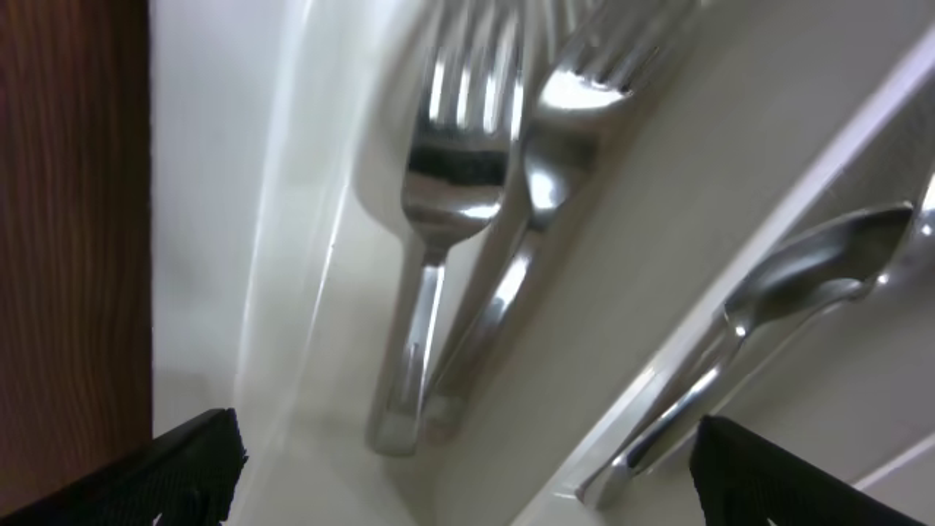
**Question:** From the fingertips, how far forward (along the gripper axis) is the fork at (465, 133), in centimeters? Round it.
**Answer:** The fork at (465, 133) is 5 centimeters ahead.

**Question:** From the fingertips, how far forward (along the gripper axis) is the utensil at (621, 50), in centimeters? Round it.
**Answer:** The utensil at (621, 50) is 6 centimeters ahead.

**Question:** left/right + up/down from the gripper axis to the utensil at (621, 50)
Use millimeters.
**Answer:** The sideways and vertical offset from the gripper's axis to the utensil at (621, 50) is 39 millimeters right and 70 millimeters up.

